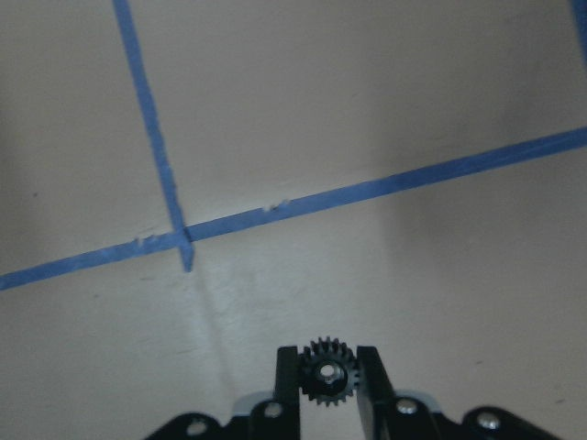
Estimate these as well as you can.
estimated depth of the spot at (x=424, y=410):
11 cm
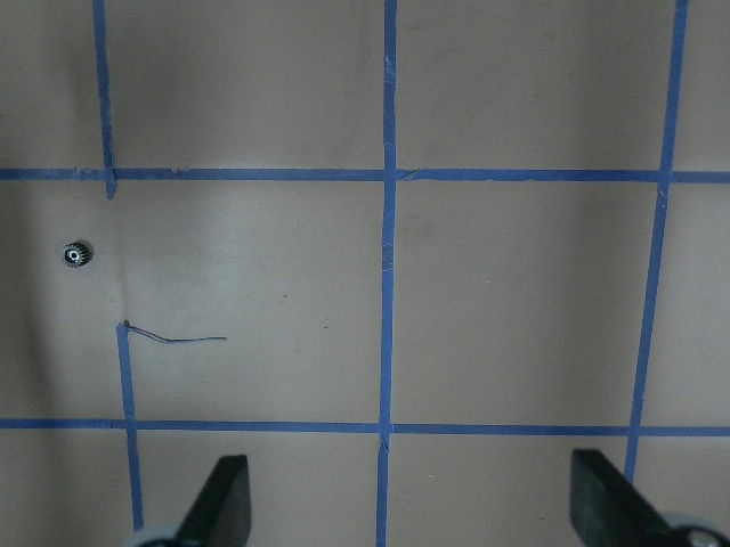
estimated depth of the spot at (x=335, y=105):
45 cm
